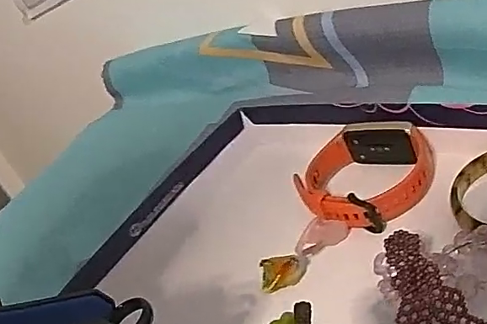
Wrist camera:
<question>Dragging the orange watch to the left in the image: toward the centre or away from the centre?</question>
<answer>toward the centre</answer>
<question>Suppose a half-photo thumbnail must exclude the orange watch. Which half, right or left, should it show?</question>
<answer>left</answer>
